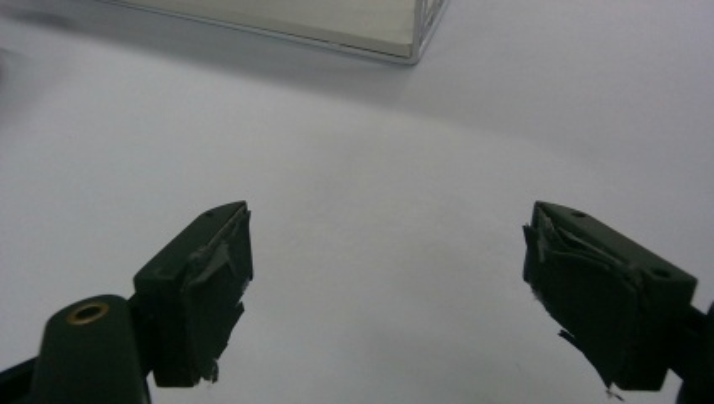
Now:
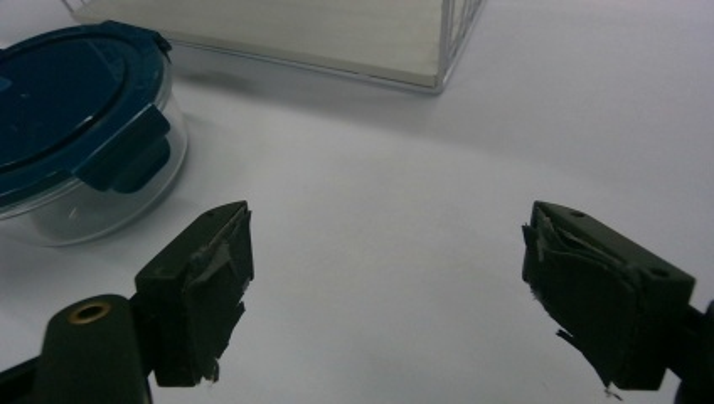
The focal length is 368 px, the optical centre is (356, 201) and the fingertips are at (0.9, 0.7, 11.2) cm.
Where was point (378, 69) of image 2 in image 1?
[349, 37]
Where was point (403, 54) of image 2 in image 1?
[376, 21]
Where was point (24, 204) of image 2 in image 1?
out of view
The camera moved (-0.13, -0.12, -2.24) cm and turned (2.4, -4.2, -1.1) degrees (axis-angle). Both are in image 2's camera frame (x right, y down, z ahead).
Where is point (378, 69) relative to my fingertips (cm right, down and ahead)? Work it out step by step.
In image 1: (349, 37)
Lens distortion: small
Corrected for the turn = (349, 37) rotated by (-2.4, 4.2, 1.1) degrees = (379, 55)
Disparity in y = 55 - 69 = -14 px
Pixels from centre = 55 - 201 = -146 px
Depth = (focal length * move down - pixels from centre * move ahead) / disparity = (368 * (-0.12) - (-146) * (-2.24)) / (-14) = (-44.16 - 327.04) / (-14) = -371.2 / (-14) = 26.5 cm
Right of the camera = (x - centre x) * depth / focal length = (378 - 356) * 26.5 / 368 = 1.6 cm
Down from the camera = (y - centre y) * depth / focal length = (69 - 201) * 26.5 / 368 = -9.5 cm
From the fingertips = (right, down, depth) - fingertips = (1.6, -9.5, 26.5) - (0.9, 0.7, 11.2) = (0.7, -10.2, 15.3) cm
Between the fingers? no
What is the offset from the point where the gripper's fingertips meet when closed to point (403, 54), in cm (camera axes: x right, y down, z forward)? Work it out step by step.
In image 1: (376, 21)
Lens distortion: small
Corrected for the turn = (376, 21) rotated by (-2.4, 4.2, 1.1) degrees = (406, 39)
Disparity in y = 39 - 54 = -15 px
Pixels from centre = 39 - 201 = -162 px
Depth = (focal length * move down - pixels from centre * move ahead) / disparity = (368 * (-0.12) - (-162) * (-2.24)) / (-15) = (-44.16 - 362.88) / (-15) = -407.04 / (-15) = 27.1 cm
Right of the camera = (x - centre x) * depth / focal length = (403 - 356) * 27.1 / 368 = 3.5 cm
Down from the camera = (y - centre y) * depth / focal length = (54 - 201) * 27.1 / 368 = -10.8 cm
From the fingertips = (right, down, depth) - fingertips = (3.5, -10.8, 27.1) - (0.9, 0.7, 11.2) = (2.6, -11.5, 15.9) cm
Between the fingers? no
